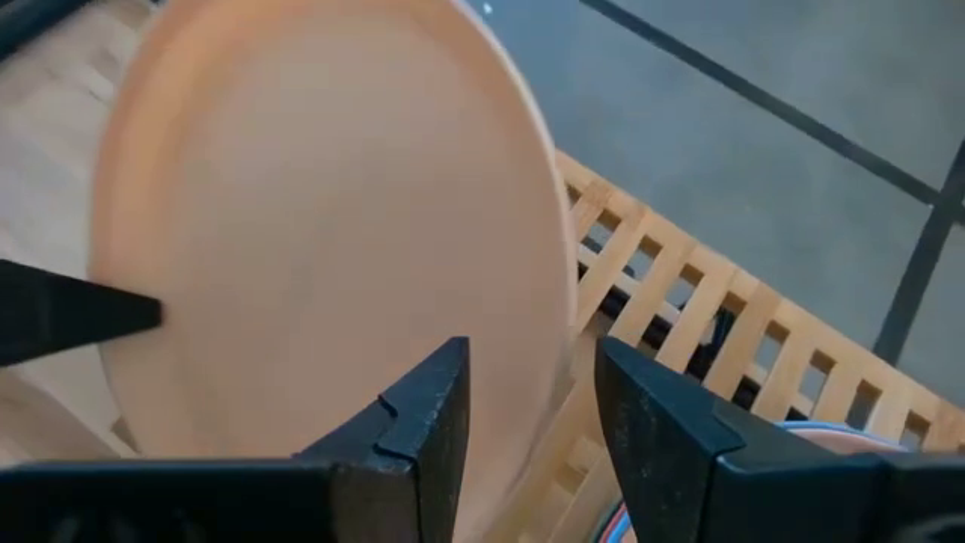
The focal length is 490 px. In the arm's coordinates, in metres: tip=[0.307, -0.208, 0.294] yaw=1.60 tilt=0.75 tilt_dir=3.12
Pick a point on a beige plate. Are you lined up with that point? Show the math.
Beige plate: at (329, 198)
Where the gripper would land, going straight down: (535, 361)
Gap right in the picture ≈ -0.061 m
Gap up in the picture ≈ 0.057 m
Picture right, in the arm's axes = (cos(yaw), sin(yaw)) = (cos(1.60), sin(1.60)) = (-0.029, 1.000)
Picture up, in the arm's axes = (-sin(yaw), cos(yaw)) = (-1.000, -0.029)
Move = gap right · picture right + gap up · picture up = -0.061 · (-0.029, 1.000) + 0.057 · (-1.000, -0.029) = (-0.055, -0.063) m
Target = tip + move = (0.307, -0.208) + (-0.055, -0.063) = (0.252, -0.271) m
Length of the move = √((-0.055)² + (-0.063)²) = 0.084 m
Lined up (within 0.02 m)? 0.084 ≥ 0.02, so no
